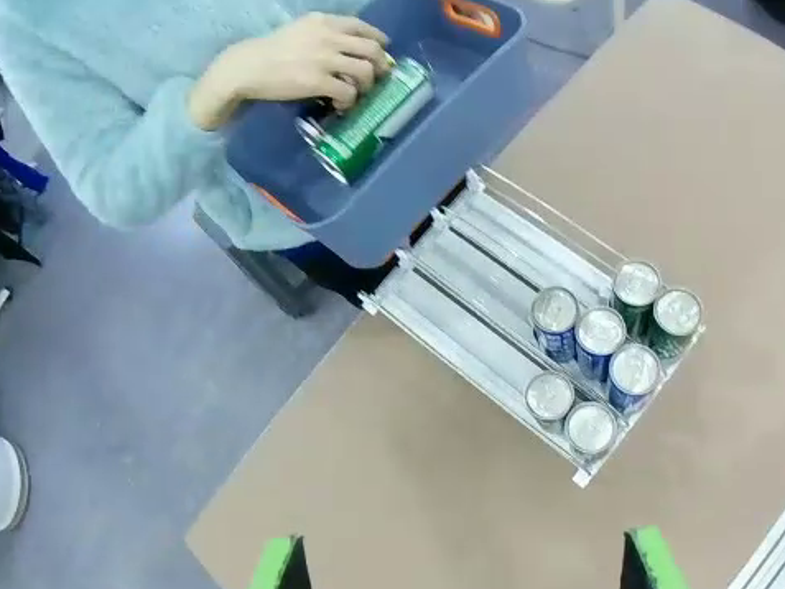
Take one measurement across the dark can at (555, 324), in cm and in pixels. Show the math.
Physical span ≈ 4.4 cm
Edges: (532, 322), (575, 326)
Span in the image = √((575 − 532)² + (326 − 322)²) = 43 px
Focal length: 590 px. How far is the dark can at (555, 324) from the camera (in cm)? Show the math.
Distance from the camera = focal length × physical span ÷ span in the image = 590 × 4.4 ÷ 43 = 60.4 cm
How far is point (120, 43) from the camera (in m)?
0.459
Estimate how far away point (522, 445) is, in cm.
72.2
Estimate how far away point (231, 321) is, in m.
1.880
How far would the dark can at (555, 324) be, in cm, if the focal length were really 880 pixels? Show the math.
Distance from the camera = focal length × physical span ÷ span in the image = 880 × 4.4 ÷ 43 = 90.0 cm
